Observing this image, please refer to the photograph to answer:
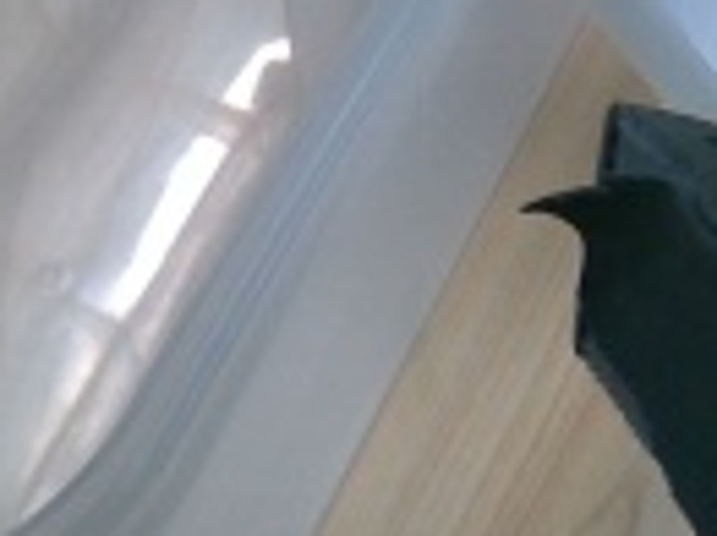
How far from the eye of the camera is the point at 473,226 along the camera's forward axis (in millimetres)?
237

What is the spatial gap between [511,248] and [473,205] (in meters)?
0.012

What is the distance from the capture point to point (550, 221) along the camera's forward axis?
236mm

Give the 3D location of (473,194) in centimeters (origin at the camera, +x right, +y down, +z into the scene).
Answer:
(2.2, -1.5, 24.0)

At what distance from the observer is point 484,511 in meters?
0.210

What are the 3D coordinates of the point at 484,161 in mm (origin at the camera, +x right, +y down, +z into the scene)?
(24, -22, 244)

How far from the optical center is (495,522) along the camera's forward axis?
20.9cm

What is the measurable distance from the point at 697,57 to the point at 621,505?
0.077 m

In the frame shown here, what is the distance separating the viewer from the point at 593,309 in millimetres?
109

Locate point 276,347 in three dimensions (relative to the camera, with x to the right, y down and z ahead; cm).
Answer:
(-1.6, 1.5, 22.4)

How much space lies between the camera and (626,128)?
0.106 meters

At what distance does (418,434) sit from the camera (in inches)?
8.51

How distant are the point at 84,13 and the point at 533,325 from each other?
0.125 metres

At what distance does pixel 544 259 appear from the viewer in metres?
0.232

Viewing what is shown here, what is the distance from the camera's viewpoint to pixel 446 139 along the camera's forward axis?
0.247 m
